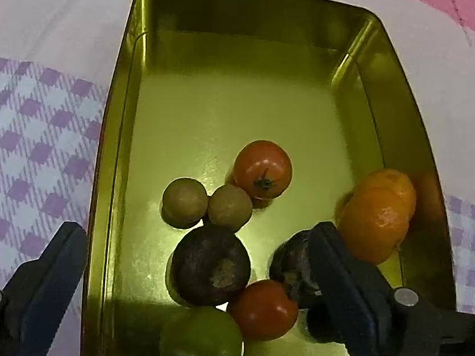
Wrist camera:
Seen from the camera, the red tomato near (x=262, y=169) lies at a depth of 18 cm.
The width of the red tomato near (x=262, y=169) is 3 cm.
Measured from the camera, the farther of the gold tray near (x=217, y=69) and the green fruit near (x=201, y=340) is the gold tray.
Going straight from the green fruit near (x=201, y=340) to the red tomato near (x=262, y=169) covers 9 cm.
